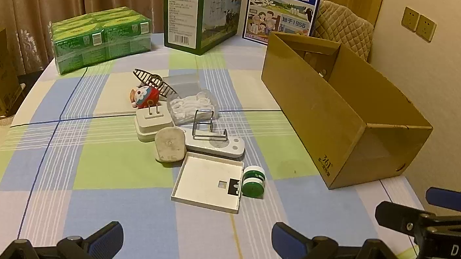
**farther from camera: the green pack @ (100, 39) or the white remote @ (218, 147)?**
My answer is the green pack.

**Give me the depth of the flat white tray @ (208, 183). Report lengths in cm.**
Estimated at 33.6 cm.

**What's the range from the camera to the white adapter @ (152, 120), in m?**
Close to 0.383 m.

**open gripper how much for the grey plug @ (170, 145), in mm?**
43 mm wide.

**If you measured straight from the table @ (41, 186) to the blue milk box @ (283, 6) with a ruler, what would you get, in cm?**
Approximately 76.3 cm.

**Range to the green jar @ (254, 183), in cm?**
It's about 30.8 cm away.

